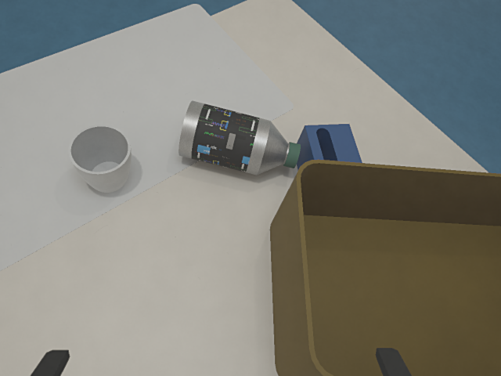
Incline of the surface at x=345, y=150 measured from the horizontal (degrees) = 0
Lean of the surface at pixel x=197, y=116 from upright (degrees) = 84
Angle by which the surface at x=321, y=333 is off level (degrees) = 0
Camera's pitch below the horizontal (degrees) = 60
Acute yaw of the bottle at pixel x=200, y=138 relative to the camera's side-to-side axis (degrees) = 11
